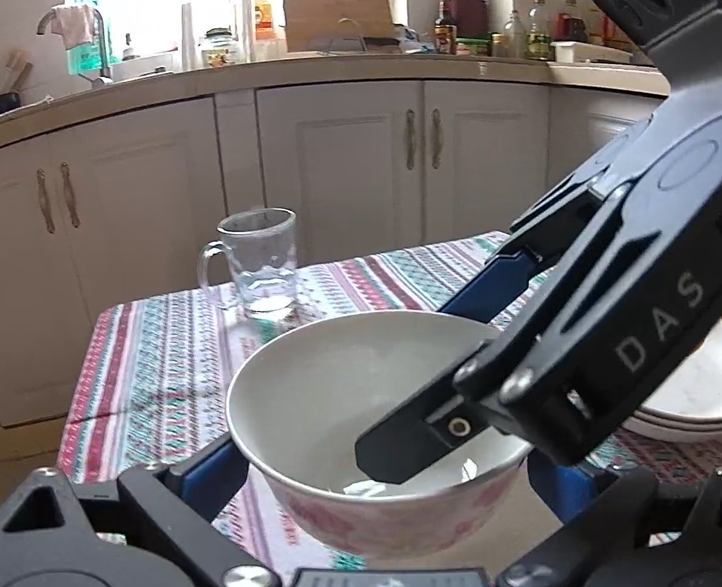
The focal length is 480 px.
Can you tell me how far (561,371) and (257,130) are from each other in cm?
99.4

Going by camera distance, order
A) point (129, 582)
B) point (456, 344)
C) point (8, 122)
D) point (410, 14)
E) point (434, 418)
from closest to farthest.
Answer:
point (129, 582)
point (434, 418)
point (456, 344)
point (8, 122)
point (410, 14)

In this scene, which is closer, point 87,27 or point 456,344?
point 456,344

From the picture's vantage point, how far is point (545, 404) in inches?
2.67

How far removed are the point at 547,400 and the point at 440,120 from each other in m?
1.103

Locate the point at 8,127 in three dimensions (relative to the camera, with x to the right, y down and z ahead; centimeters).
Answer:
(-72.1, -34.9, 74.1)

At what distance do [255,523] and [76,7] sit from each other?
131.5 cm

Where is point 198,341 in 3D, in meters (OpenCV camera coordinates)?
(-0.162, 0.046, 0.457)

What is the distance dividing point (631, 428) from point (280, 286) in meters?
0.350

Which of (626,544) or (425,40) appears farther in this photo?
(425,40)

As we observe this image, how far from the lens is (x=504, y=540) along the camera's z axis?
222 mm

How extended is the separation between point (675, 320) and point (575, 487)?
0.200ft

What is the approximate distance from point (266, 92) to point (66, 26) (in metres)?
0.637

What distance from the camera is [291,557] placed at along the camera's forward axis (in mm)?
234

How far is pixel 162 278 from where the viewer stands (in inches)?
39.79

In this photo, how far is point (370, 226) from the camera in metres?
1.130

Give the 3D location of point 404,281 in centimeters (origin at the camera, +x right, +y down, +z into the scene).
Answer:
(4.9, -1.4, 55.0)

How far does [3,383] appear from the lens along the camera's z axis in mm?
947

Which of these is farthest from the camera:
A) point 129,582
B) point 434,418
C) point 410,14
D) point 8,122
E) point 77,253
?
point 410,14

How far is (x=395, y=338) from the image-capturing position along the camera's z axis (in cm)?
19.7

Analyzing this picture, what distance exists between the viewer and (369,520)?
0.362 feet

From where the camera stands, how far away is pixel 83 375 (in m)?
0.411

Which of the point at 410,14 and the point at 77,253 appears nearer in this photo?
the point at 77,253
